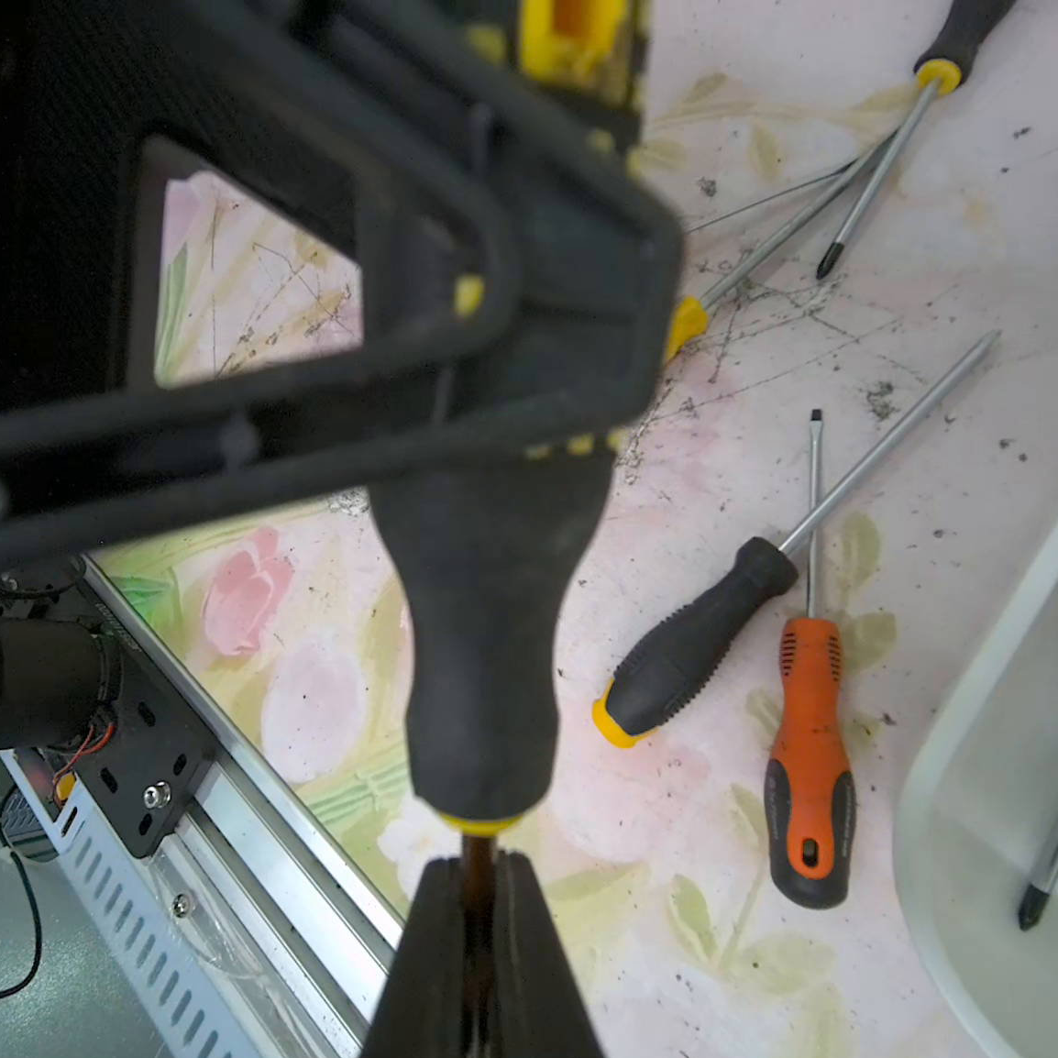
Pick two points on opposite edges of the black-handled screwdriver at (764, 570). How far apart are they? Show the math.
Real size ≈ 18.3 cm
Edges: (602, 733), (995, 340)
Size in the image = √((995 − 602)² + (733 − 340)²) = 556 px
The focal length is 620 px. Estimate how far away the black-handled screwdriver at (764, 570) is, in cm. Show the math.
Distance = focal length × real size ÷ size in the image = 620 × 18.3 ÷ 556 = 20.4 cm
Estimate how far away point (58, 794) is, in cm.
35.2
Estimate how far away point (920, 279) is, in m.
0.225
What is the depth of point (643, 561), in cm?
25.0
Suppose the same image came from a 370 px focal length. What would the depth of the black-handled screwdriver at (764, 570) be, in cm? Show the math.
Distance = focal length × real size ÷ size in the image = 370 × 18.3 ÷ 556 = 12.2 cm
